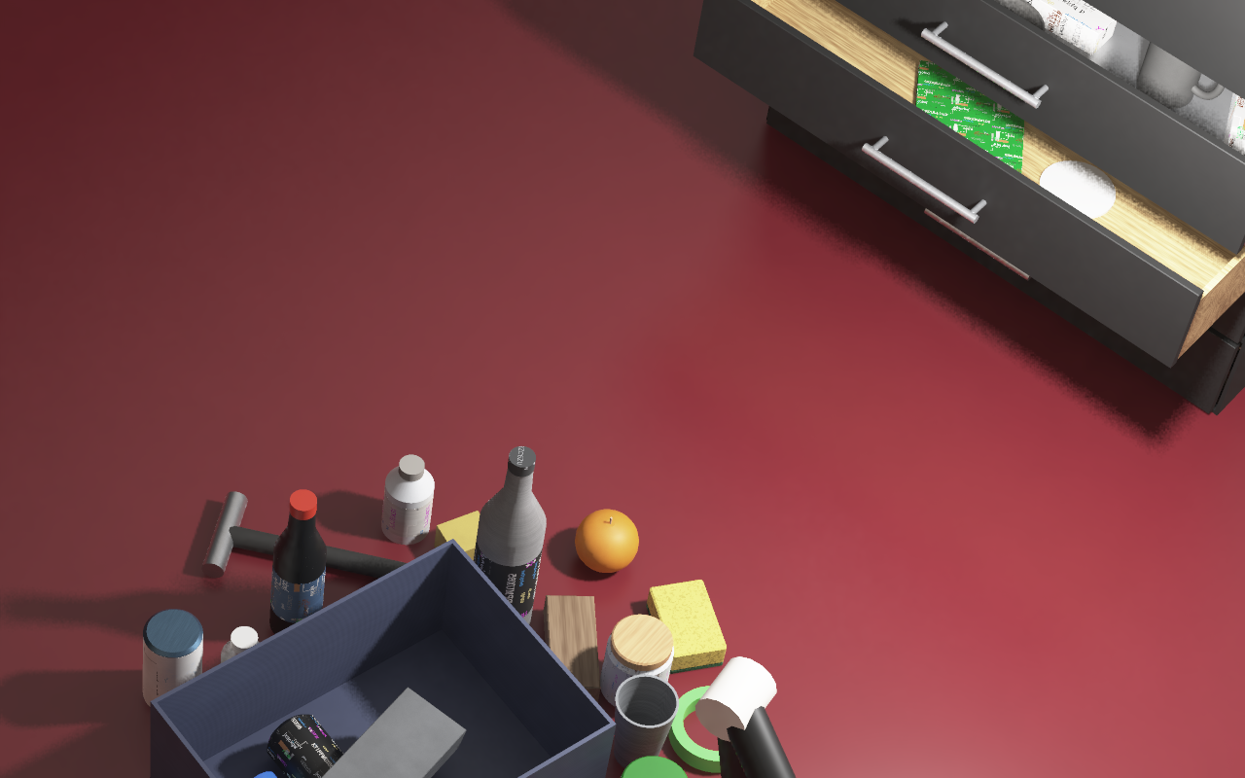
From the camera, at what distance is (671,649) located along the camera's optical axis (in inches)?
139.15

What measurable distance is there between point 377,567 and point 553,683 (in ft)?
1.04

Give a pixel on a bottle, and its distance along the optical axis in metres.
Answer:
(513, 534), 3.481 metres

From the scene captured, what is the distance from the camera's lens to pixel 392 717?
3433mm

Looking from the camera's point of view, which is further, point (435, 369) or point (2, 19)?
point (2, 19)

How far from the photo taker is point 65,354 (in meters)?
3.83

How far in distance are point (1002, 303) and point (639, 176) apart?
50.9 cm

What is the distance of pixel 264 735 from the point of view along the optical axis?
3506mm

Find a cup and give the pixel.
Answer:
(643, 717)

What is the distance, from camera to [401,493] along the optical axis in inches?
143.36

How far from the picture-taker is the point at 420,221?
4.04 meters

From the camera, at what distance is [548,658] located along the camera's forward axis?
342.8 centimetres

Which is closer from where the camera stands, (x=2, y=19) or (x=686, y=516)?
(x=686, y=516)

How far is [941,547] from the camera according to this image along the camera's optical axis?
3.80 meters

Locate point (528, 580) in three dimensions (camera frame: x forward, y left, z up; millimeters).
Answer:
(3552, 107, -218)

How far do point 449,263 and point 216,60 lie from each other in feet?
1.53

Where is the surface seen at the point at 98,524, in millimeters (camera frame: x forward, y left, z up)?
(3671, 617, -160)

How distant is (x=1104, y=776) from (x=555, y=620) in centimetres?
66.1

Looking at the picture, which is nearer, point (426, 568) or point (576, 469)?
point (426, 568)
